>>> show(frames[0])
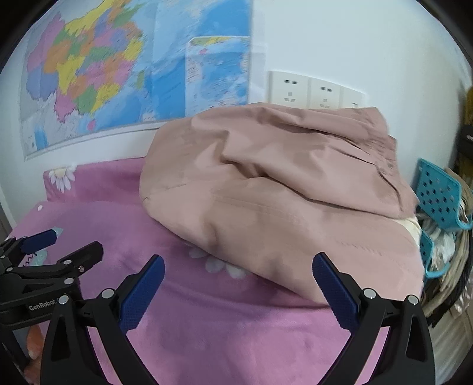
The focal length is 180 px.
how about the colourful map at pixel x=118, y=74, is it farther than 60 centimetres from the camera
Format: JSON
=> {"estimate": false}
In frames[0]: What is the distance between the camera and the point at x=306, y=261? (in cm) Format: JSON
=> {"estimate_cm": 16.2}
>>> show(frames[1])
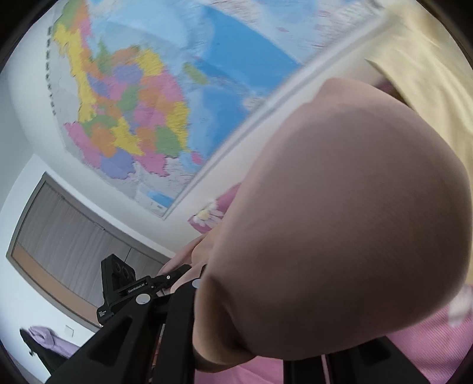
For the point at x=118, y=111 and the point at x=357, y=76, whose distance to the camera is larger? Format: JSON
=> {"estimate": "point at x=118, y=111"}
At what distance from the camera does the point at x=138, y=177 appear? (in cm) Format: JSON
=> {"estimate_cm": 55.4}
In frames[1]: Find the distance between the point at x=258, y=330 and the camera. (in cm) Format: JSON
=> {"estimate_cm": 6.0}
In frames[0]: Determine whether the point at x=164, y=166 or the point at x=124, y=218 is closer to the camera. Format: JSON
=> {"estimate": "point at x=164, y=166"}
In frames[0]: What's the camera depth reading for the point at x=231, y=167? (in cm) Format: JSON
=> {"estimate_cm": 24.5}
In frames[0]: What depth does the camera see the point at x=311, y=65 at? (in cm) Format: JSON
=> {"estimate_cm": 29.5}
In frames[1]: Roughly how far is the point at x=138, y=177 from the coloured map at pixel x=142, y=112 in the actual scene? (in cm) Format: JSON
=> {"estimate_cm": 30.4}
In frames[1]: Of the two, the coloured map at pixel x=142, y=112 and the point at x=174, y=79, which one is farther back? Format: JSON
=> {"estimate": "coloured map at pixel x=142, y=112"}
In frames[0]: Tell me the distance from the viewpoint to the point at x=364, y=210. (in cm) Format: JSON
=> {"estimate_cm": 19.5}
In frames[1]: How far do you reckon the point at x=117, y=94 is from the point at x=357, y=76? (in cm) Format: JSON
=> {"estimate_cm": 42.3}
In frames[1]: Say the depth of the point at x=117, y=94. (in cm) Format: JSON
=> {"estimate_cm": 26.9}
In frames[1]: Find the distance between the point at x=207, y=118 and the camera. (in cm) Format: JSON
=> {"estimate_cm": 28.8}
